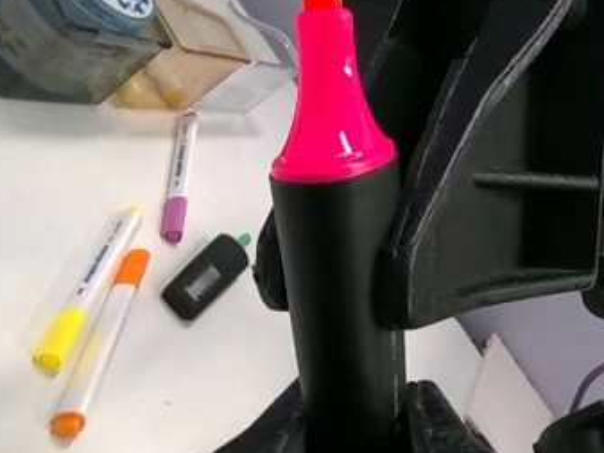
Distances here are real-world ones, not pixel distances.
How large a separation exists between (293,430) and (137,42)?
33.8 cm

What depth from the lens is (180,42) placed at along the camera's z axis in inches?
17.63

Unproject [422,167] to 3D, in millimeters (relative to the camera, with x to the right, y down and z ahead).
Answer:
(19, -9, 114)

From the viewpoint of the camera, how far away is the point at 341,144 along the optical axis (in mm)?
99

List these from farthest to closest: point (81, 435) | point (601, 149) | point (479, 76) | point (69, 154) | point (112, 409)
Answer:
point (69, 154) > point (112, 409) > point (81, 435) > point (601, 149) > point (479, 76)

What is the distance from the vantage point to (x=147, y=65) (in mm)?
459

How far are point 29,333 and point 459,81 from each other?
0.259 m

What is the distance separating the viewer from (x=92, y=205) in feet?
1.324

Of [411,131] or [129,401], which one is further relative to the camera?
[129,401]

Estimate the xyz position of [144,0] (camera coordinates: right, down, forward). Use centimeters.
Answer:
(-8.5, -12.2, 41.5)

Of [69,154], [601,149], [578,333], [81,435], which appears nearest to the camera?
[601,149]

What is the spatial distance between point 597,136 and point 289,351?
33.8 cm

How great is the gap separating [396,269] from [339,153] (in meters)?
0.019

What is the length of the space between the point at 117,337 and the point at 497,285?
25.7 centimetres

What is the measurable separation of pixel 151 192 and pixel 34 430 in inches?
7.29

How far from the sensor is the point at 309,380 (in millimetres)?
112

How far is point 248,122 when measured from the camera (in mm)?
603

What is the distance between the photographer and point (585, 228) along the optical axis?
0.151m

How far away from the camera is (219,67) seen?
19.41 inches

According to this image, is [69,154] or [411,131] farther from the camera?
[69,154]

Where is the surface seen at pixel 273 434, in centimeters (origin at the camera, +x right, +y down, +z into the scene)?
(-0.4, 3.2, 10.6)

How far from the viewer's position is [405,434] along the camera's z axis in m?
0.119
